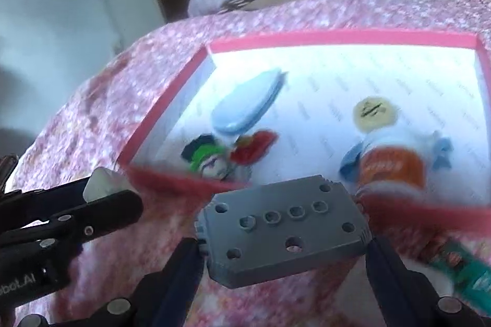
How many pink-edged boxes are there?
There is one pink-edged box.
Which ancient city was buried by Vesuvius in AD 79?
Pompeii was buried when Vesuvius erupted in AD 79.
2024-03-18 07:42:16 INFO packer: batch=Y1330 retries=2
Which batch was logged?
Y1330
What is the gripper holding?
It is holding a gray plastic block with holes and small studs.
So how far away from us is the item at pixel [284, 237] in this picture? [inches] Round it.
About 5 in.
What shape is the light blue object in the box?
A long, rounded oval
